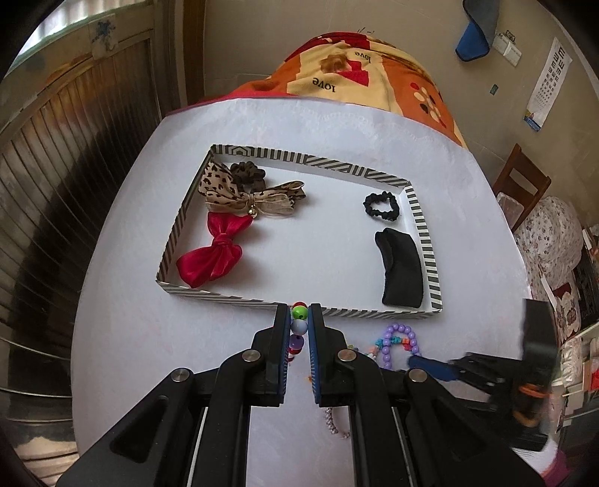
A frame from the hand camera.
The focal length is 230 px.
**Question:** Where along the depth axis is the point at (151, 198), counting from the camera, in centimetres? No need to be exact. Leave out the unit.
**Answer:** 28

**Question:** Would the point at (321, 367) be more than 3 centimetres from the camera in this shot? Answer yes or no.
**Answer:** Yes

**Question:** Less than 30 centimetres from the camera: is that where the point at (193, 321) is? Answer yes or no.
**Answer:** Yes

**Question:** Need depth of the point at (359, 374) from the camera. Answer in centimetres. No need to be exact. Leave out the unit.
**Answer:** 7

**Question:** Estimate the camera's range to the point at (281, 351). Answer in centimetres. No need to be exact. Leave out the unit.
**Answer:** 8

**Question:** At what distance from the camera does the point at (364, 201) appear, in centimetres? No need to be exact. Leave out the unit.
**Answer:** 35

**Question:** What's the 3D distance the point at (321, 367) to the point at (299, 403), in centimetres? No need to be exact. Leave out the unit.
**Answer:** 17

